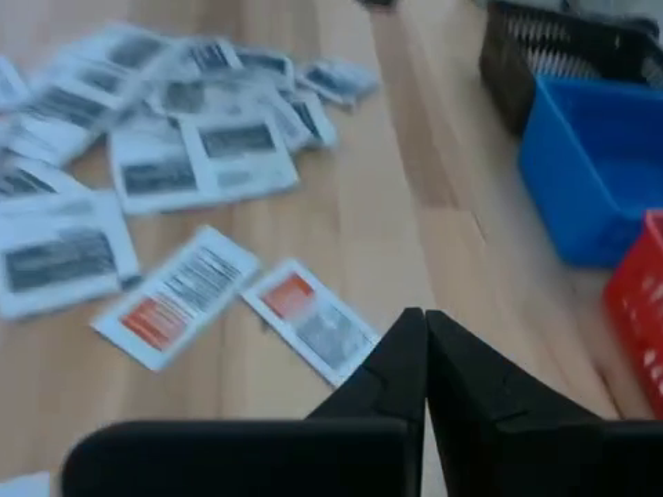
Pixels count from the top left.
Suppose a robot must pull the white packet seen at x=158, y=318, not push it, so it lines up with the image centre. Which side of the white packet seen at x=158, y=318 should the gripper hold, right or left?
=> Right
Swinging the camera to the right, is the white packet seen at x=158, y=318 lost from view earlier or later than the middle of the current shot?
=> Earlier
